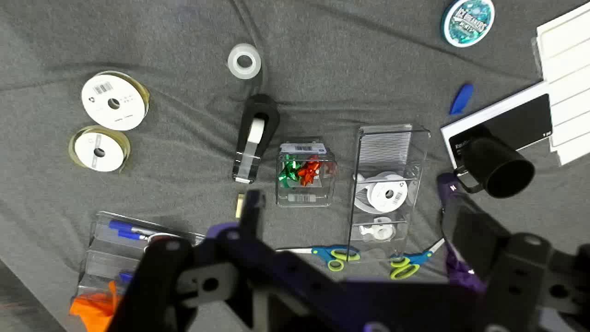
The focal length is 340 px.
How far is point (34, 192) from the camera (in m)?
0.677
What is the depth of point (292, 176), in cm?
60.2
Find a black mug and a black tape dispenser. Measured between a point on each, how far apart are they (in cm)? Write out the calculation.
Black mug: at (503, 172), depth ~ 60.5 cm
Black tape dispenser: at (261, 118), depth ~ 57.2 cm
Gap across the image ~ 43.9 cm
Depth gap = 60.5 - 57.2 = 3.3 cm
Distance = sqrt(gap across the image**2 + depth gap**2) = sqrt(43.9**2 + 3.3**2) = 44.0 cm
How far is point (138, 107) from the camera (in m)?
0.582
